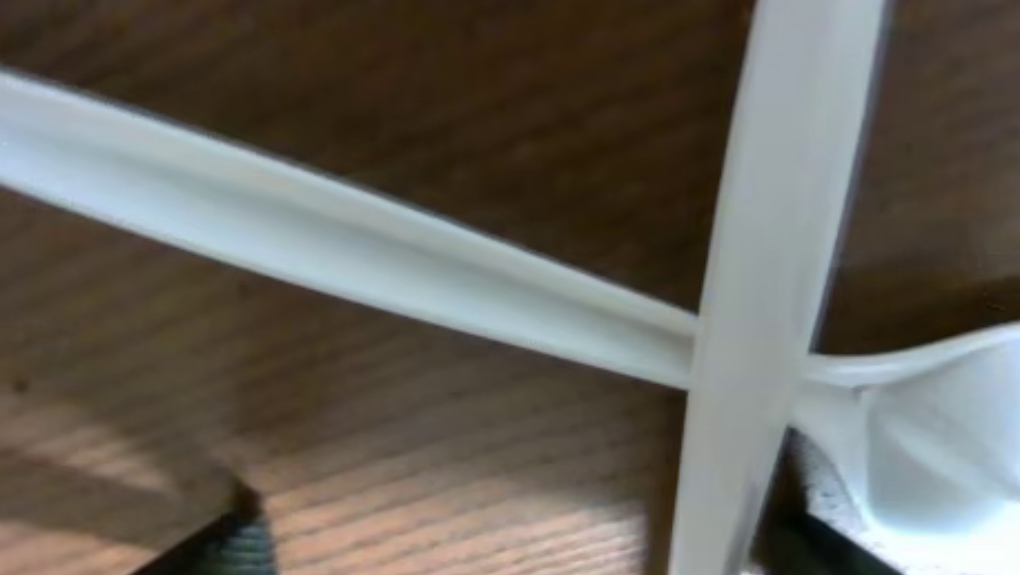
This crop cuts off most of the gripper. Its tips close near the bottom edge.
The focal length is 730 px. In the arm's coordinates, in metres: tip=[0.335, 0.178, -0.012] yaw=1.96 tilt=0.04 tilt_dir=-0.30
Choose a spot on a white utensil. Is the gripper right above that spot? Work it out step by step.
White utensil: at (1018, 437)
Where the gripper would land: (504, 547)
Offset right in the image: about 0.058 m
Offset up in the image: about 0.023 m
Image right, in the arm's axes = (cos(yaw), sin(yaw)) = (cos(1.96), sin(1.96)) = (-0.379, 0.925)
Image up, in the arm's axes = (-sin(yaw), cos(yaw)) = (-0.925, -0.379)
Move = offset right * image right + offset up * image up = 0.058 * (-0.379, 0.925) + 0.023 * (-0.925, -0.379) = (-0.043, 0.045) m
Goal = tip + move = (0.335, 0.178) + (-0.043, 0.045) = (0.292, 0.223) m
Distance to move = sqrt((-0.043)^2 + 0.045^2) = 0.062 m
Lined up (within 0.02 m)? 0.062 >= 0.02, so no
